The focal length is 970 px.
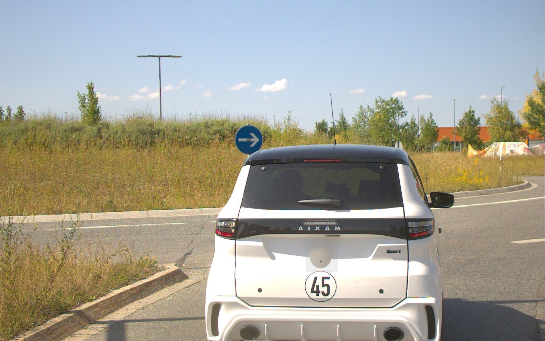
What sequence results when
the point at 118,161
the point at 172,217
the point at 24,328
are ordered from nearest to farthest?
the point at 24,328 → the point at 172,217 → the point at 118,161

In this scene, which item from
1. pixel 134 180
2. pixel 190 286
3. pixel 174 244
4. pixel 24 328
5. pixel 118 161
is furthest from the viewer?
pixel 118 161

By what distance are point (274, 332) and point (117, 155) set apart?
17390 millimetres

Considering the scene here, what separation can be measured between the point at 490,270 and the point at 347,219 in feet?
16.2

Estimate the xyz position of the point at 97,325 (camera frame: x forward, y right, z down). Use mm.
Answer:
(7872, -1405, 1273)

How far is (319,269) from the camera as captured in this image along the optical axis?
5.91 m

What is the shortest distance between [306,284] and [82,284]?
358 cm

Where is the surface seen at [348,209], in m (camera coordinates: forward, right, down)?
(5.93, 0.47, 0.25)

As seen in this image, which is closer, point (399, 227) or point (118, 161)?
point (399, 227)

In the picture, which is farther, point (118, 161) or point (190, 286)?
point (118, 161)

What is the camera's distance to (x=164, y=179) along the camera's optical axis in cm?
2153

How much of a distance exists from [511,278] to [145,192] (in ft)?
38.1

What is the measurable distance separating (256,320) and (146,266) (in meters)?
4.30

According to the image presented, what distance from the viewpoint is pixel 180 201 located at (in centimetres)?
1872

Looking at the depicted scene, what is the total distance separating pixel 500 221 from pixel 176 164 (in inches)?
352

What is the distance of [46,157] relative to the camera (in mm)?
22281

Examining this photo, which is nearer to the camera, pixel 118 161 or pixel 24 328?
pixel 24 328

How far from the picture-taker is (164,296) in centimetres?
919

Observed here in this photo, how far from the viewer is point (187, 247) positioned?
43.0 feet

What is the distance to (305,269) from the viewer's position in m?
5.98

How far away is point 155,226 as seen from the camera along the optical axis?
52.8 ft

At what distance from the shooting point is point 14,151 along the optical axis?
22.4m

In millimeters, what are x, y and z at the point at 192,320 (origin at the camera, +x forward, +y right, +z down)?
(8108, -650, 1269)
